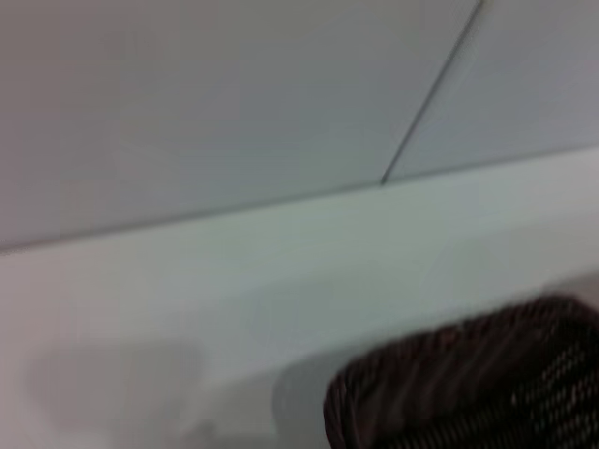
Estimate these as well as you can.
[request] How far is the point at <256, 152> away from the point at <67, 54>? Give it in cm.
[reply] I'd say 15.8 cm.
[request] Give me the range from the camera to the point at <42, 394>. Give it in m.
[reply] Somewhere near 0.362 m.
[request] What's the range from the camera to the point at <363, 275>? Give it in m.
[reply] It's 0.456 m away.
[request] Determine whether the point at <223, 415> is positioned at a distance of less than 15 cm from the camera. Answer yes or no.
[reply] No
